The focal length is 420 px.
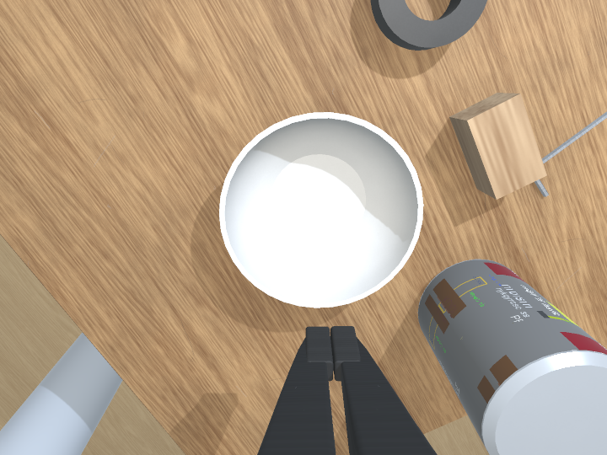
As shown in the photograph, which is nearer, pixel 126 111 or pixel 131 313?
pixel 126 111

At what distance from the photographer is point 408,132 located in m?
0.254

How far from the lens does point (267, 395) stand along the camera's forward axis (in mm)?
313

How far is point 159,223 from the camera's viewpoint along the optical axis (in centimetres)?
26.7

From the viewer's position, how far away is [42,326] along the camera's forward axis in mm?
1187

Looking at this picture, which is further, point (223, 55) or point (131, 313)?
point (131, 313)

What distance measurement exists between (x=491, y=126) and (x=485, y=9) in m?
0.067

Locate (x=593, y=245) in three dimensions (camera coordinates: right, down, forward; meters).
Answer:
(0.195, 0.012, 0.282)

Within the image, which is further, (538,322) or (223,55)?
(223,55)

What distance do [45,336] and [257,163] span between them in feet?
4.071

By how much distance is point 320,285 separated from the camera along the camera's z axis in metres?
0.261

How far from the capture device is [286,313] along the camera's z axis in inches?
11.46

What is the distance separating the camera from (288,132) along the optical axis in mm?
231

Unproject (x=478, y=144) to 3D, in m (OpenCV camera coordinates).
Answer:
(0.096, -0.046, 0.231)

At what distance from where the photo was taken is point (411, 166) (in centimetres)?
22.4

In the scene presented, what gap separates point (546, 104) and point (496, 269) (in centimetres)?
10.3
